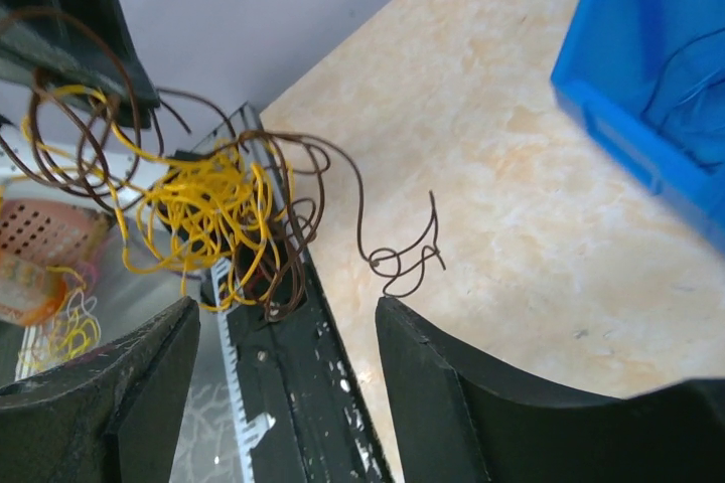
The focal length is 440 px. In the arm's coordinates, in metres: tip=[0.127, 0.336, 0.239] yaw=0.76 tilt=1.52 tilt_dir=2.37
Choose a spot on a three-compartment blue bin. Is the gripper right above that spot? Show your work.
Three-compartment blue bin: at (640, 72)
Going straight down, the gripper lands at: (479, 435)
Gap right in the image ≈ 0.187 m
Gap up in the image ≈ 0.227 m
Image right, in the arm's axes = (cos(yaw), sin(yaw)) = (cos(0.76), sin(0.76)) = (0.725, 0.689)
Image up, in the arm's axes = (-sin(yaw), cos(yaw)) = (-0.689, 0.725)
Move = gap right × image right + gap up × image up = 0.187 × (0.725, 0.689) + 0.227 × (-0.689, 0.725) = (-0.021, 0.293) m
Target = tip + move = (0.127, 0.336) + (-0.021, 0.293) = (0.106, 0.629) m
Distance to move = √((-0.021)² + 0.293²) = 0.294 m
Lined up (within 0.02 m)? 0.294 ≥ 0.02, so no
